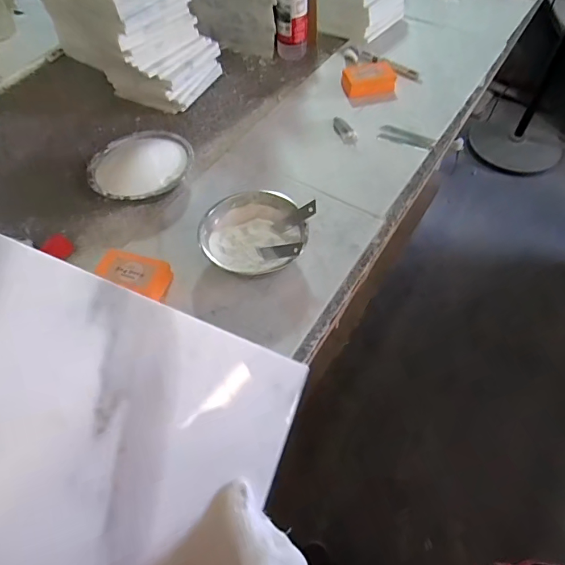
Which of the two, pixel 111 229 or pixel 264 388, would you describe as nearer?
pixel 264 388

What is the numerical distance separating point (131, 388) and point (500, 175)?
2.078 m

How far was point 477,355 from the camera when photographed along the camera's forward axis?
55.18 inches

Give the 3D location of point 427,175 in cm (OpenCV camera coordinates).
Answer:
(24.7, -18.1, 72.2)

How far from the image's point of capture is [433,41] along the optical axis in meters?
0.959

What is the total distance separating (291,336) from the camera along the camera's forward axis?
541 mm

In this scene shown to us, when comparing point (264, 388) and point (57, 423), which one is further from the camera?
point (264, 388)

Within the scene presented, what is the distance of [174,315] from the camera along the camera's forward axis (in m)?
0.360

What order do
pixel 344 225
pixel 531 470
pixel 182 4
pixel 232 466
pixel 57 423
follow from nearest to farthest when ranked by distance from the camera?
1. pixel 57 423
2. pixel 232 466
3. pixel 344 225
4. pixel 182 4
5. pixel 531 470

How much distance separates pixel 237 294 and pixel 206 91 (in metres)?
0.502

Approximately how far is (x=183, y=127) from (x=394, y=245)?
3.005 ft

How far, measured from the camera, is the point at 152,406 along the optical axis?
346 mm

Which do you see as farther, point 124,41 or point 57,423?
point 124,41

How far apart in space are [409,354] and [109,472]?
1155mm

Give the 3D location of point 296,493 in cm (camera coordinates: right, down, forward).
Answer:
(3.9, 59.4, 119.8)

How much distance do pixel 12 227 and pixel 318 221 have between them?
1.589 ft

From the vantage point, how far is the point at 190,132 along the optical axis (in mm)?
791

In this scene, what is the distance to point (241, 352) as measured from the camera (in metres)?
0.384

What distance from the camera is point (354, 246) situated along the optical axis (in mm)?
621

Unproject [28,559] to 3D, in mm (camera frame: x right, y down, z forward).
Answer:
(-180, 197, 301)

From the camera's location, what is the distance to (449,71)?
0.885m

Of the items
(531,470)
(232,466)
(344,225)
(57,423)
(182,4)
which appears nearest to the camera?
(57,423)

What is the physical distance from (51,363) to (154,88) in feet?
2.117
